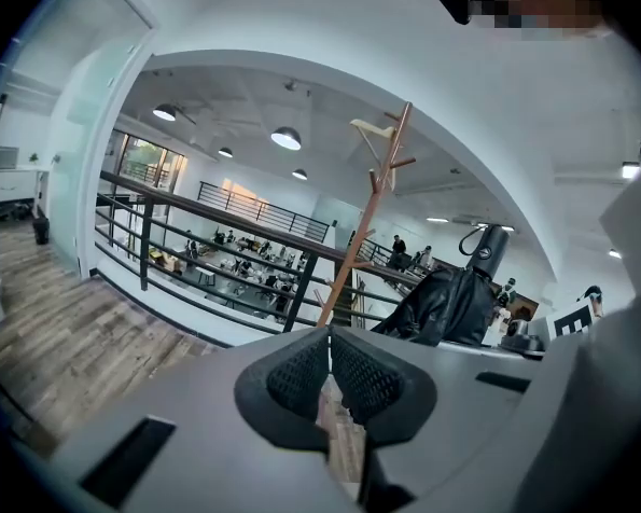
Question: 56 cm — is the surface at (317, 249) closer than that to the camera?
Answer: nope

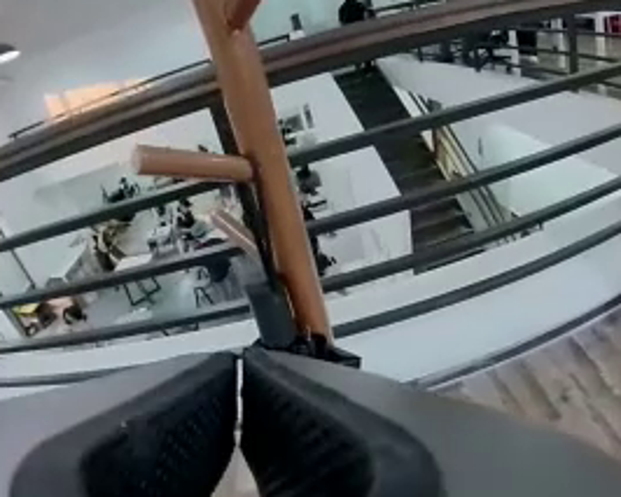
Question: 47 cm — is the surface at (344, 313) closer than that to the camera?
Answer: nope

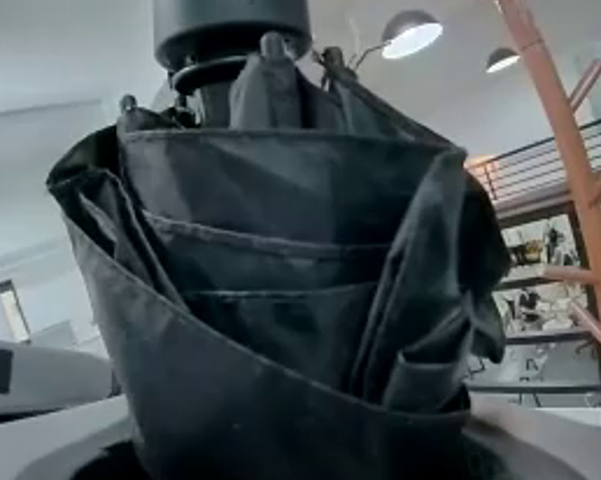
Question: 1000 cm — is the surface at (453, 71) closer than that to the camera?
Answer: yep

